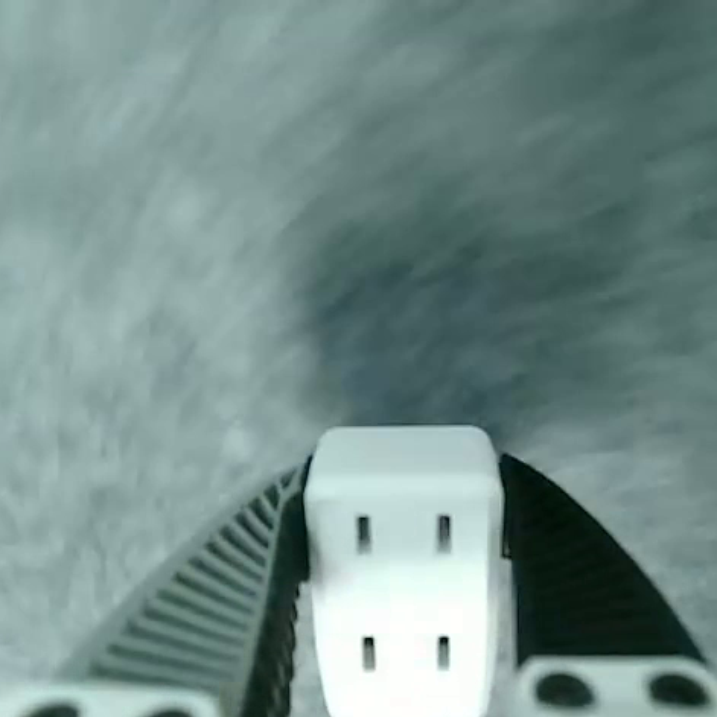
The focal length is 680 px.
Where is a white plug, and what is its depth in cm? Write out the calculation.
Location: (402, 498)
Opposite edges: (311, 578), (497, 578)
Size in the image = 497 − 311 = 186 px
Actual size ≈ 3.0 cm
Depth = focal length × actual size ÷ size in the image = 680 × 3.0 ÷ 186 = 11.0 cm
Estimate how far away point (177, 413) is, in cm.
13.9
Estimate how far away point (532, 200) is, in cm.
12.0
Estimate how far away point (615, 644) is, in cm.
8.1
